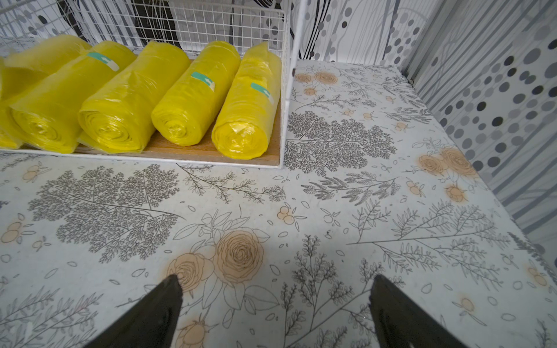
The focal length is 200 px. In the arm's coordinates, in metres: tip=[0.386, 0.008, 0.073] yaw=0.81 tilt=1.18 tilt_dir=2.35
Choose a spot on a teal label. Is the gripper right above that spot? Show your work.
Teal label: at (196, 75)
Where the gripper would land: (270, 307)
Error right in the picture ≈ -0.084 m
Error up in the picture ≈ 0.174 m
Picture right, in the arm's axes = (cos(yaw), sin(yaw)) = (cos(0.81), sin(0.81)) = (0.689, 0.724)
Picture up, in the arm's axes = (-sin(yaw), cos(yaw)) = (-0.724, 0.689)
Move = error right × picture right + error up × picture up = -0.084 × (0.689, 0.724) + 0.174 × (-0.724, 0.689) = (-0.184, 0.059) m
Target = tip + move = (0.386, 0.008) + (-0.184, 0.059) = (0.202, 0.067) m
Length of the move = √((-0.184)² + 0.059²) = 0.193 m
Lined up (within 0.02 m)? 0.193 ≥ 0.02, so no
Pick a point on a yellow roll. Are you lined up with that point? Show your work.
Yellow roll: at (184, 114)
Where the gripper would land: (270, 307)
Error right in the picture ≈ -0.083 m
Error up in the picture ≈ 0.125 m
Picture right, in the arm's axes = (cos(yaw), sin(yaw)) = (cos(0.81), sin(0.81)) = (0.689, 0.724)
Picture up, in the arm's axes = (-sin(yaw), cos(yaw)) = (-0.724, 0.689)
Move = error right × picture right + error up × picture up = -0.083 × (0.689, 0.724) + 0.125 × (-0.724, 0.689) = (-0.148, 0.026) m
Target = tip + move = (0.386, 0.008) + (-0.148, 0.026) = (0.238, 0.034) m
Length of the move = √((-0.148)² + 0.026²) = 0.150 m
Lined up (within 0.02 m)? 0.150 ≥ 0.02, so no
